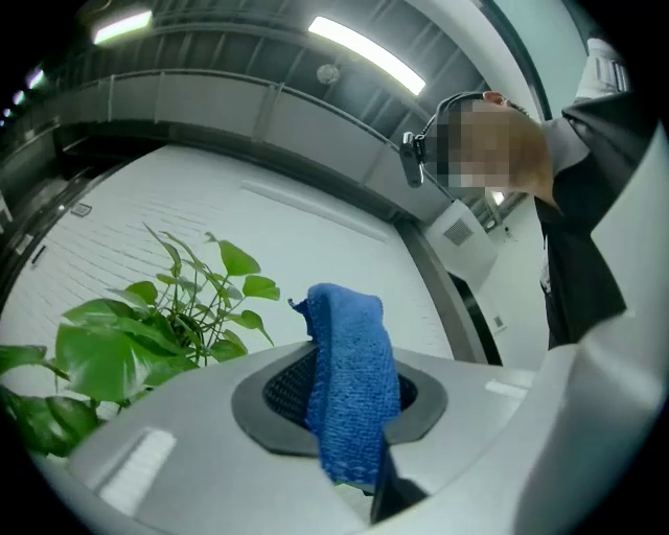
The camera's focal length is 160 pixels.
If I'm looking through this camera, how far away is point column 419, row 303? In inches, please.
About 56.4 in.
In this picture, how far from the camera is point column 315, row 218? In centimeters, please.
About 147.3 cm.
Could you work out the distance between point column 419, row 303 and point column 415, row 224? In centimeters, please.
About 149.5 cm.
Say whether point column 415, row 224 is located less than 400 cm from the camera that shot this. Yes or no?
Yes.
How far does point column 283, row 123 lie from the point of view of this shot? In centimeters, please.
About 115.2 cm.
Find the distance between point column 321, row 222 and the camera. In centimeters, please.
About 149.2 cm.
